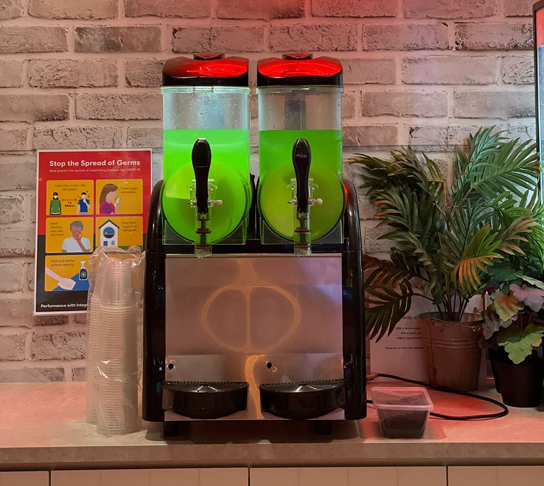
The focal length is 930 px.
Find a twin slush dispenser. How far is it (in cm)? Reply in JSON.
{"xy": [259, 252], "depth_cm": 191.5}
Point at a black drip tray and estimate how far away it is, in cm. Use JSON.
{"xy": [204, 398], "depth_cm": 180.9}
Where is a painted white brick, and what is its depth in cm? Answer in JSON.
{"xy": [450, 69], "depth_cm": 238.7}
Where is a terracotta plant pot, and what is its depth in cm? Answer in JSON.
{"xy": [452, 350], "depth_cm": 219.0}
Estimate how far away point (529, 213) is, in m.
2.182
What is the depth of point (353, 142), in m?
2.384
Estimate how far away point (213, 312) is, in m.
1.915
